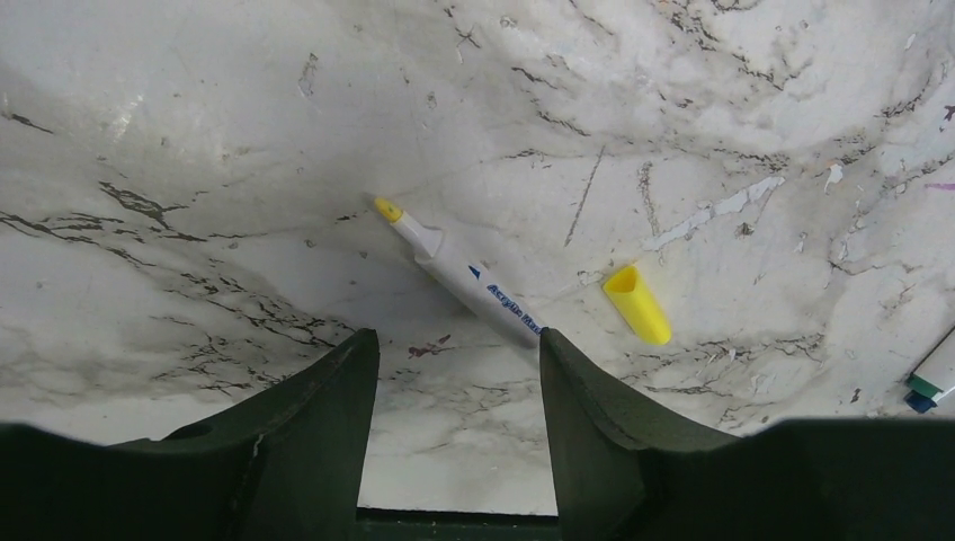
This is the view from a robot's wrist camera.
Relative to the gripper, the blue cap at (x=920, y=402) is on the right.
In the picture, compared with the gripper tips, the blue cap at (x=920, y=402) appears lower.
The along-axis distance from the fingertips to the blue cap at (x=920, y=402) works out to 0.025 meters.
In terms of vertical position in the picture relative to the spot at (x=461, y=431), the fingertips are further up.
